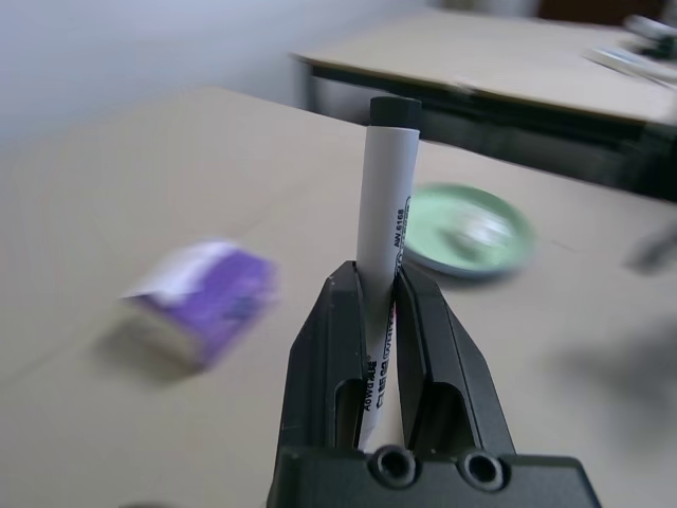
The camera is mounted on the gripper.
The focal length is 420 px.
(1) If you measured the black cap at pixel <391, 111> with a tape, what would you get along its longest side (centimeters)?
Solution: about 1.3 cm
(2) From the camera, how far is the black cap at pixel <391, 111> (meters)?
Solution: about 0.103 m
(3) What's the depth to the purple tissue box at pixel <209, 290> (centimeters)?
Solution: about 42.1 cm
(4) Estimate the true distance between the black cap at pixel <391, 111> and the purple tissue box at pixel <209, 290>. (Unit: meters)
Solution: about 0.355 m
